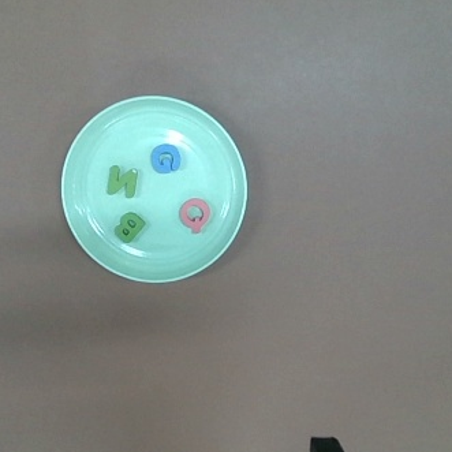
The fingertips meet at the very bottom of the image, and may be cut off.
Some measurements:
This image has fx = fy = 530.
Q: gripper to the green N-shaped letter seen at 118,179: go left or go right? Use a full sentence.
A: The green N-shaped letter seen at 118,179 is positioned to the gripper's left.
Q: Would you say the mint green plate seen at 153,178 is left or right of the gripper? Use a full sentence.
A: Compared with the jaws, the mint green plate seen at 153,178 is off to the left.
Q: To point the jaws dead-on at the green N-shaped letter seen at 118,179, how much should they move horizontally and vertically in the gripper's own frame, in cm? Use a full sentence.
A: To line the gripper up with the green N-shaped letter seen at 118,179 in its own frame, it should move 6.3 cm left and 9.5 cm up.
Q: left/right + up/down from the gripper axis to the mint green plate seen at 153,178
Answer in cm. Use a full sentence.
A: The sideways and vertical offset from the gripper's axis to the mint green plate seen at 153,178 is 2.4 cm left and 9.6 cm up.
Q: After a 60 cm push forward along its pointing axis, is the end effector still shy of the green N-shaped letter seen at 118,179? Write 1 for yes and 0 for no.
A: 0
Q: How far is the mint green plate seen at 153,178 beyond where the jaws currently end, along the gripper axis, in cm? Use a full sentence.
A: The mint green plate seen at 153,178 lies ahead of the gripper tips, along the gripper axis, by 43.2 cm.
